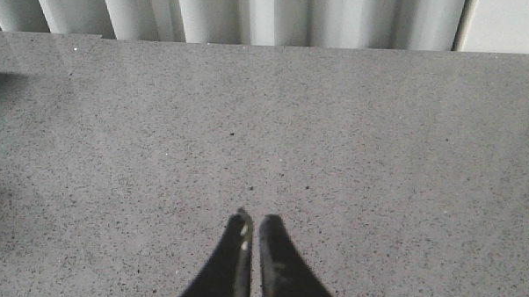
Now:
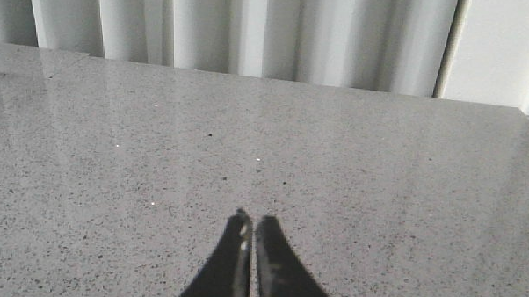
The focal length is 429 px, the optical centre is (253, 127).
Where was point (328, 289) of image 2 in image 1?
out of view
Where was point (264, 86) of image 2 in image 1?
[279, 58]
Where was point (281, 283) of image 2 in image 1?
on the gripper
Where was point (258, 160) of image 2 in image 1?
[281, 161]
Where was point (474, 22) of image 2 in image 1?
out of view
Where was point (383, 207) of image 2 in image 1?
[400, 207]
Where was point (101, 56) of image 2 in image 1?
[113, 37]
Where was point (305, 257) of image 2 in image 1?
[330, 274]
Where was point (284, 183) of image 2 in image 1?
[306, 187]
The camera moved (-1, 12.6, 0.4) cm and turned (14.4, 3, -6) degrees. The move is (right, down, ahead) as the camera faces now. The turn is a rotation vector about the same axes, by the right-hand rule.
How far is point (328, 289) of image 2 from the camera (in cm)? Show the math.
Match in image 1: out of view, so can't triangulate
Depth by eye ≈ 31.2 cm
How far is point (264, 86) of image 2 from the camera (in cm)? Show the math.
Match in image 1: (279, 58)
Lens distortion: small
Without the rotation = (279, 58) rotated by (-14.4, -3, 6) degrees = (258, 168)
Shift in y = 168 - 86 = 82 px
Pixels from centre = 168 - 127 = 41 px
Depth = (focal length × move down - pixels from centre × move ahead) / shift = (429 × 12.6 - 41 × 0.4) / 82 = (5405.4 - 16.4) / 82 = 5389 / 82 = 65.7 cm
